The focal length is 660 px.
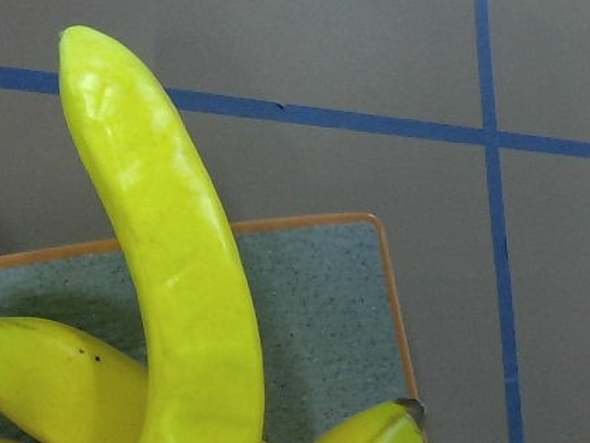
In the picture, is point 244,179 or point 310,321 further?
point 244,179

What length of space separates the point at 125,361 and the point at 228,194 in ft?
0.40

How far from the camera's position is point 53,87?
28.7cm

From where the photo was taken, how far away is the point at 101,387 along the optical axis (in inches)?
7.94

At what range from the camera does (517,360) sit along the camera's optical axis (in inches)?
14.71

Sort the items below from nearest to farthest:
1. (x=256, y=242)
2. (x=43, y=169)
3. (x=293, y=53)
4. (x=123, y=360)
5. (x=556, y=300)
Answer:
(x=123, y=360) → (x=256, y=242) → (x=43, y=169) → (x=293, y=53) → (x=556, y=300)

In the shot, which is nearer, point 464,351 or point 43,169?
point 43,169

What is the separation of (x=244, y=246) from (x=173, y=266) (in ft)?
0.23

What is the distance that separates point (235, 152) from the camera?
0.32 meters

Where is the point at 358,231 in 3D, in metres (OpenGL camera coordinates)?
(0.026, -0.004, -0.269)

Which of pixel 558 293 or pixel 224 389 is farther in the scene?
pixel 558 293

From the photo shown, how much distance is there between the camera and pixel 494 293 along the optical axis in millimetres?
374

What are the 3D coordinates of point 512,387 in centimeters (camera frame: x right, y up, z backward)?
(12.0, -9.1, -37.0)

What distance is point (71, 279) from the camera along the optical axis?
22.5 cm

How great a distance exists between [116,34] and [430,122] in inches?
7.00

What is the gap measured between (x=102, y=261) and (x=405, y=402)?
0.11 m

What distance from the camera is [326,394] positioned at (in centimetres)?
26.6

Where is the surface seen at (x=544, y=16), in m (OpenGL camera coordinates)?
(0.159, 0.131, -0.425)

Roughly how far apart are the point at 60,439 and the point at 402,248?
20.9 centimetres

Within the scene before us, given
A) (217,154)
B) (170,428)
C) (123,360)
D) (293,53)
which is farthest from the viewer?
(293,53)

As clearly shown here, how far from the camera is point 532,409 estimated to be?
0.37 meters

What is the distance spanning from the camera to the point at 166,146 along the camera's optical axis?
19.4 cm
